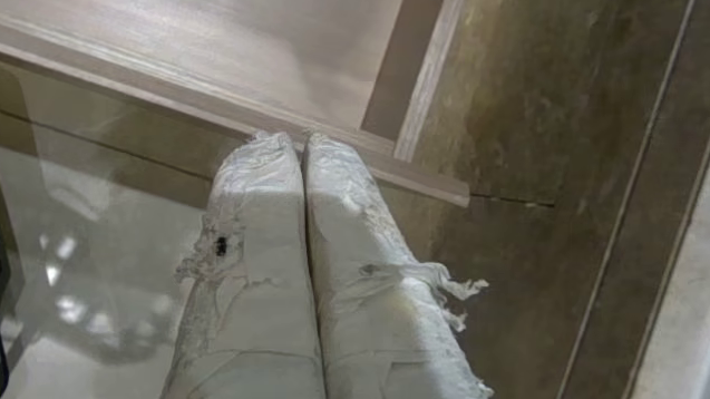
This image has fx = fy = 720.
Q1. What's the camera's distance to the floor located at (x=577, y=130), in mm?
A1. 621 mm

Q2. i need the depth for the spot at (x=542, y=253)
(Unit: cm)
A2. 61.5 cm

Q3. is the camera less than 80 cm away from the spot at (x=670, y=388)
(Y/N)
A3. Y

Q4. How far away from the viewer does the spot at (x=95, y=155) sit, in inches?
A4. 35.8 in

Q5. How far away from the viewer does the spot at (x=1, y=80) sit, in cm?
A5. 86.7 cm

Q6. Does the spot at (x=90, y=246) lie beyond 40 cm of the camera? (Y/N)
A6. Y

